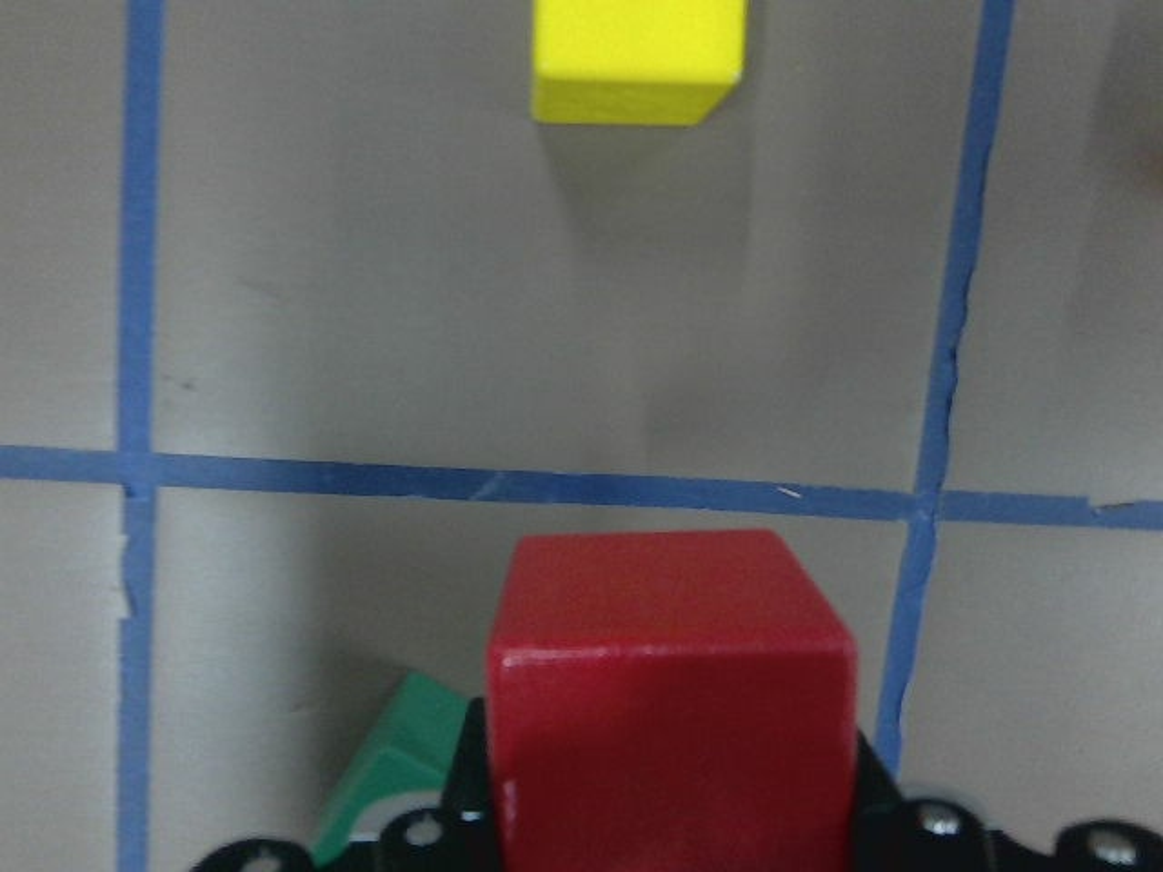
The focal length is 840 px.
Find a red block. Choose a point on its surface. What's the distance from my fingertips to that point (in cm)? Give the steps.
Where the fingertips would meet: pixel (651, 740), depth ≈ 16.0 cm
Red block: pixel (673, 671), depth ≈ 11.3 cm
Forward = object depth - fingertip depth = 11.3 - 16.0 = -4.7 cm
Right of the fingertips ≈ -0.1 cm
Down from the fingertips ≈ -2.7 cm
Total distance = √(forward² + right² + down²) = √((-4.7)² + (-0.1)² + (-2.7)²) = 5.4 cm
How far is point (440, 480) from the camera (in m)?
0.237
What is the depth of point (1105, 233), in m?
0.242
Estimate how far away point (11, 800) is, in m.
0.239
